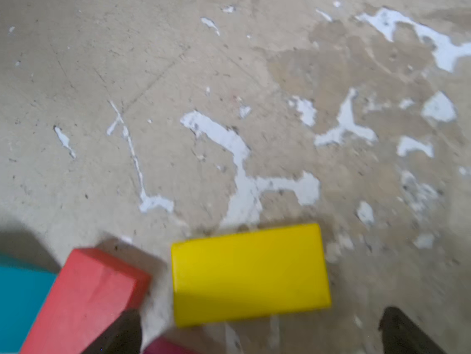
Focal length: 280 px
Q: In a frame centered on the yellow block seen at column 255, row 274 with image x pointing right, is the x coordinate of the red block seen at column 98, row 286 negative or positive?
A: negative
Q: Were the yellow block seen at column 255, row 274 and the red block seen at column 98, row 286 swapped, would the camera then see the yellow block seen at column 255, row 274 to the left or right of the red block seen at column 98, row 286?
A: left
